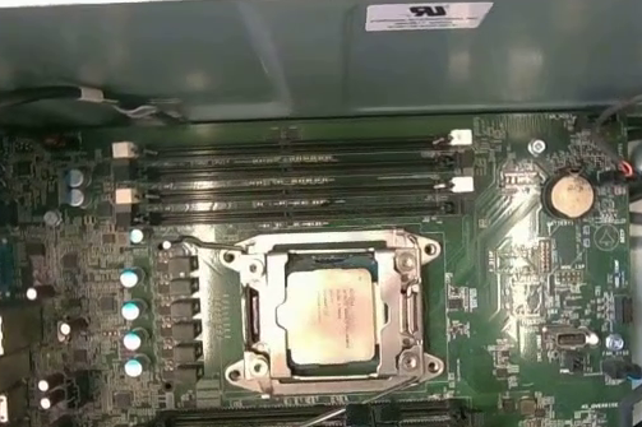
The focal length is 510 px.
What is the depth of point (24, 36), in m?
0.14
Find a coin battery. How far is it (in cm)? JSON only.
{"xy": [564, 194], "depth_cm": 23.3}
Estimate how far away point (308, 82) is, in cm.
18.2
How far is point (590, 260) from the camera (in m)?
0.24
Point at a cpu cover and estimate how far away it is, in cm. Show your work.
Position in the image: (266, 320)
Edges: (242, 316), (421, 310)
Apparent span = sqrt((421 - 242)^2 + (316 - 310)^2) = 179 px
Physical span ≈ 8.2 cm
Distance from the camera = focal length * physical span / apparent span = 510 * 8.2 / 179 = 23.4 cm
